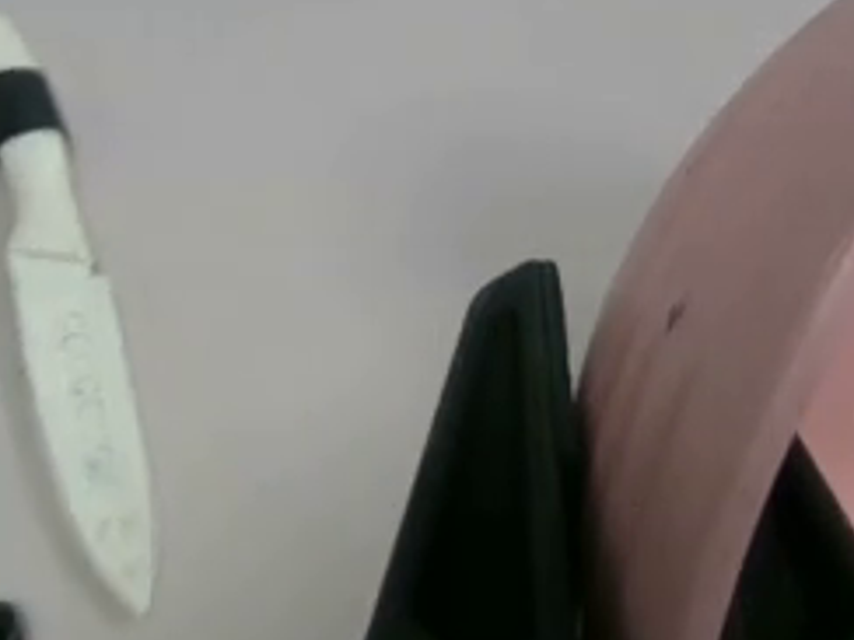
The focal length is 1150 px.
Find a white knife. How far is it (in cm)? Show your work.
Pixel: (64, 292)
Edge pixels: (18, 318), (110, 298)
Span in pixels = √((110 - 18)² + (318 - 298)²) = 94 px
True span ≈ 2.6 cm
Distance = focal length · true span / span in pixels = 1150 · 2.6 / 94 = 31.8 cm
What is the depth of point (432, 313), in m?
0.39
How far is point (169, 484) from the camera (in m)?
0.32
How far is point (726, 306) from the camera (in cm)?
8.4
